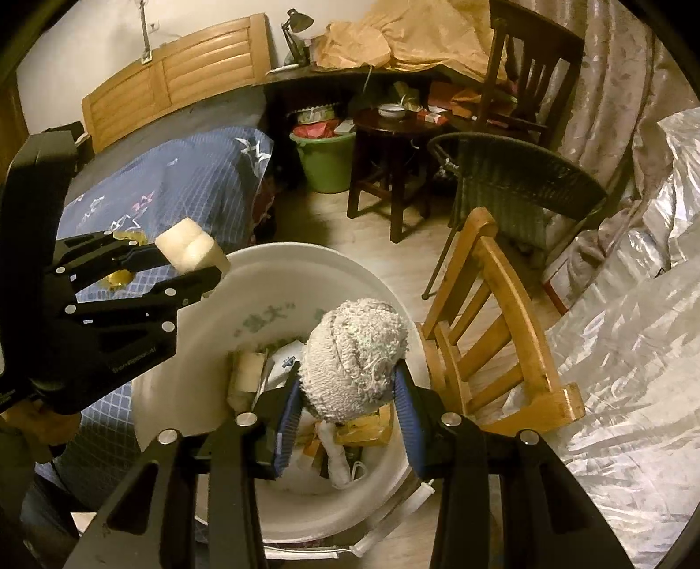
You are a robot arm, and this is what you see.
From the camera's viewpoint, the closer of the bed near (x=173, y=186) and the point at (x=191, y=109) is the bed near (x=173, y=186).
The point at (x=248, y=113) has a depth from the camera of 82.2 cm.
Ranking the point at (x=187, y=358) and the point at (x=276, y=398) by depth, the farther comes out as the point at (x=187, y=358).
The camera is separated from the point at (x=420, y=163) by 97.6 cm.
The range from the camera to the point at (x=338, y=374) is 10.3 cm.
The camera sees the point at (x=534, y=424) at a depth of 16.6 cm.
